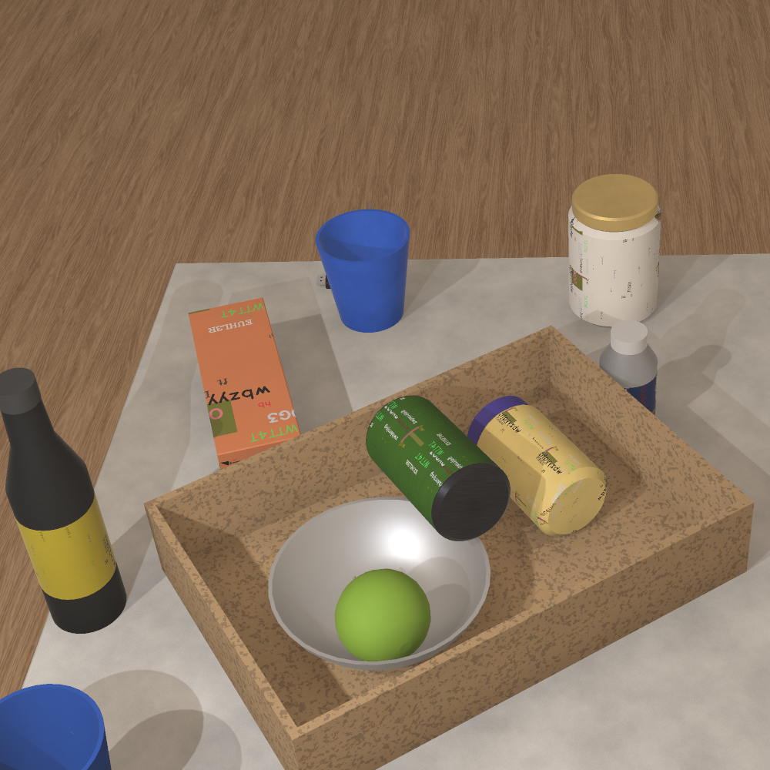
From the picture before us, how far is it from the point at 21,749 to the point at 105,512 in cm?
29.6

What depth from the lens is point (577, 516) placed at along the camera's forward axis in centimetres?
110.2

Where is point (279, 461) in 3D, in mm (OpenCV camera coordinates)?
(-84, 61, 1125)

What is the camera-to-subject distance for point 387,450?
3.543 feet

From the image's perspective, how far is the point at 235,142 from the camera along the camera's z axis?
2.912m

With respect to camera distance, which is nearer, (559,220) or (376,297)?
(376,297)

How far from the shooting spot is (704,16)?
3153 millimetres

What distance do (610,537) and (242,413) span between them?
1.036ft

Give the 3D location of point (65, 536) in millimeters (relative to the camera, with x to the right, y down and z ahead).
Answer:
(-232, 110, 1022)

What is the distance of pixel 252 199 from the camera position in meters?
2.740

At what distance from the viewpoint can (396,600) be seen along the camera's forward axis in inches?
38.29

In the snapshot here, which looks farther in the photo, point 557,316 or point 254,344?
point 557,316

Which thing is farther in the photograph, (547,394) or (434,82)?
(434,82)

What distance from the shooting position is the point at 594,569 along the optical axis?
1.088 m

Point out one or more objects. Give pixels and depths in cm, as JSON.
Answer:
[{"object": "box", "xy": [242, 380], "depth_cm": 119.5}]

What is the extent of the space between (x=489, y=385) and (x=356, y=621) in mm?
301

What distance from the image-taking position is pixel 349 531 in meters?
1.105

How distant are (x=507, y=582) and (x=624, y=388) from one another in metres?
0.197
